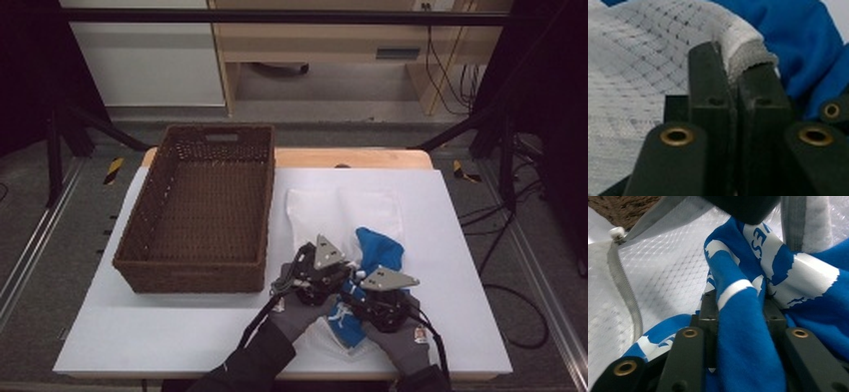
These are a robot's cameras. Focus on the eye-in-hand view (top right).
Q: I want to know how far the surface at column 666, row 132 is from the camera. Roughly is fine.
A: 0.08 m
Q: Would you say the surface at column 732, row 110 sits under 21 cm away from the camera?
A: Yep
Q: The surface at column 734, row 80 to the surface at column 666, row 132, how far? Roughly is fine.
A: 0.03 m
